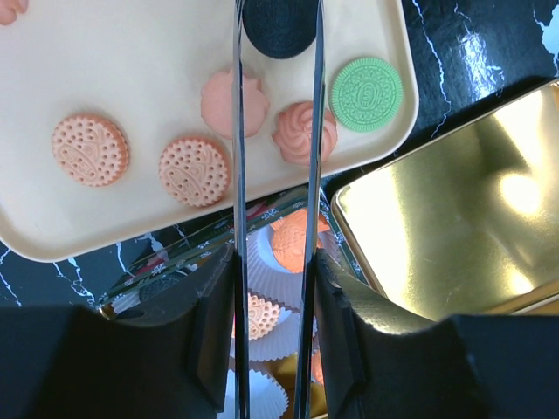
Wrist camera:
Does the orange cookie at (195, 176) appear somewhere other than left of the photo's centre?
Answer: No
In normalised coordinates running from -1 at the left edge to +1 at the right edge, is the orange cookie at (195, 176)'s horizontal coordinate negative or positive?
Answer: Negative
